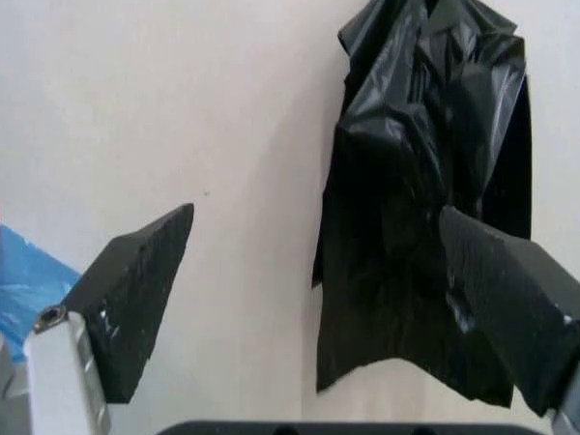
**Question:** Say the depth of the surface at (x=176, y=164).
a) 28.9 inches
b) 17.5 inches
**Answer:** b

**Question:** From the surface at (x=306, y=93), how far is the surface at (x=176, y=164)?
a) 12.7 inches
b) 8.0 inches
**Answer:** b

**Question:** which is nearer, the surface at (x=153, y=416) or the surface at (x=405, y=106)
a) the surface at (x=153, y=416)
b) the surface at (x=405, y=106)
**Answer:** b

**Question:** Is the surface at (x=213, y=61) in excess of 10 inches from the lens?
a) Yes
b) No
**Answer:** a

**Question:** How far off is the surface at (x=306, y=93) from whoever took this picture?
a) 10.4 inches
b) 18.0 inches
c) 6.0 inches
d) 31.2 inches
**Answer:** b

